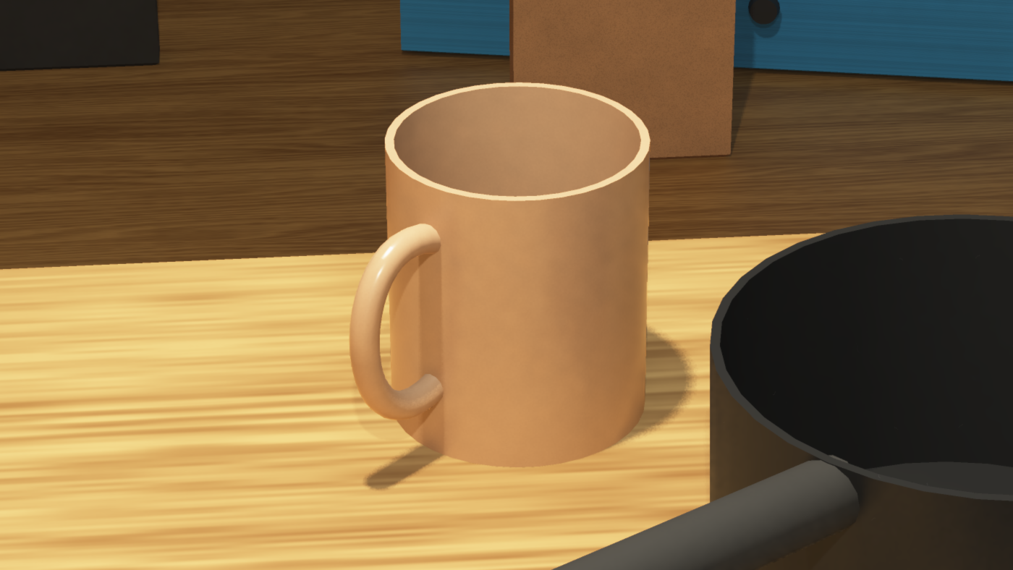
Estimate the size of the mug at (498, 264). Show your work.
Physical size: about 13.4 cm
Endpoints: (495, 465), (502, 83)
Apparent size = sqrt((502 - 495)^2 + (465 - 83)^2) = 382 px
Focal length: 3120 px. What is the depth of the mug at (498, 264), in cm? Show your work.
Distance = focal length * physical size / apparent size = 3120 * 13.4 / 382 = 109.4 cm
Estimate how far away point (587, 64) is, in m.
2.588
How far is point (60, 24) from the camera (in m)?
2.779
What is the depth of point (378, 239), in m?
2.519
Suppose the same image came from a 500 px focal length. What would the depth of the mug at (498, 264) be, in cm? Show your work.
Distance = focal length * physical size / apparent size = 500 * 13.4 / 382 = 17.5 cm
